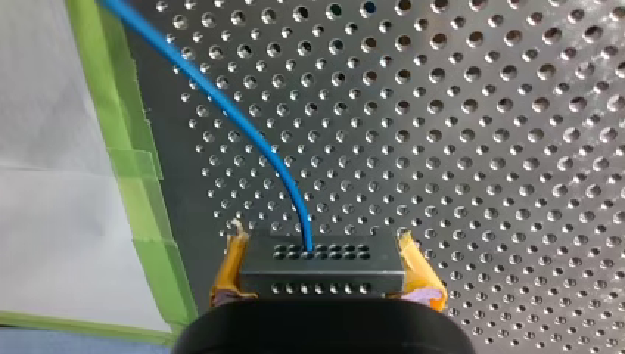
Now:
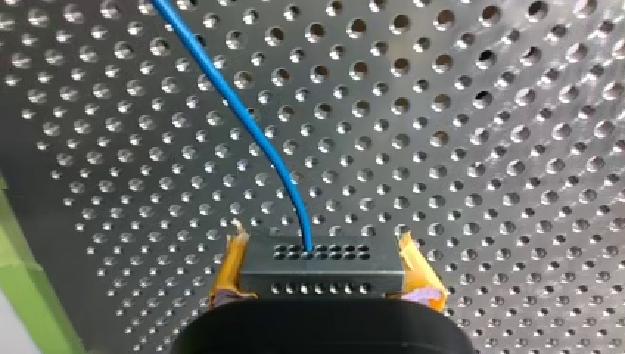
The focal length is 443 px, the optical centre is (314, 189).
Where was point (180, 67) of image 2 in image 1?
[322, 95]
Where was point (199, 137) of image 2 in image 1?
[327, 150]
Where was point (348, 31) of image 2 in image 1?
[465, 75]
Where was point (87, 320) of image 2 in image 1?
[205, 291]
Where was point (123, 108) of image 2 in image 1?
[269, 123]
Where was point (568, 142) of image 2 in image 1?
out of view
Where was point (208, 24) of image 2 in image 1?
[351, 64]
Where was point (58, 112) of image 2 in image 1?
[216, 124]
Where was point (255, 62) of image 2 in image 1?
[383, 94]
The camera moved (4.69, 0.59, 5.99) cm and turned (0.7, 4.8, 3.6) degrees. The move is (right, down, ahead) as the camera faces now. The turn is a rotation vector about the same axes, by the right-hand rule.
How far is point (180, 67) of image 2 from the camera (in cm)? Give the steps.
Same point in image 1: (322, 95)
Lens distortion: small
Without the rotation = (322, 95) rotated by (-0.7, -4.8, -3.6) degrees = (279, 101)
Shift in x = 279 - 180 = 99 px
Pixels from centre = 279 - 314 = -35 px
Depth = (focal length · move right - pixels from centre · move ahead) / shift = (443 · 4.69 - (-35) · 5.99) / 99 = (2077.67 - (-209.65)) / 99 = 2287.32 / 99 = 23.1 cm
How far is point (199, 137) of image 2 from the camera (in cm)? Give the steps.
Same point in image 1: (327, 150)
Lens distortion: small
Without the rotation = (327, 150) rotated by (-0.7, -4.8, -3.6) degrees = (288, 156)
Shift in x = 288 - 199 = 89 px
Pixels from centre = 288 - 314 = -26 px
Depth = (focal length · move right - pixels from centre · move ahead) / shift = (443 · 4.69 - (-26) · 5.99) / 89 = (2077.67 - (-155.74)) / 89 = 2233.41 / 89 = 25.1 cm
